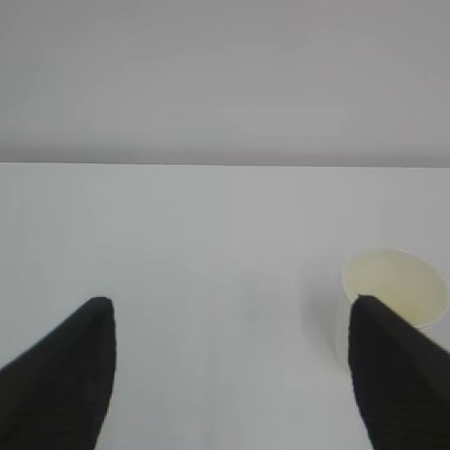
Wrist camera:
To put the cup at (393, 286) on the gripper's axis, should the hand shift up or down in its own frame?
Down.
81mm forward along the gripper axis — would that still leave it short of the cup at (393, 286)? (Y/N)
Y.
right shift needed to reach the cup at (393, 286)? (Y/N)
Y.
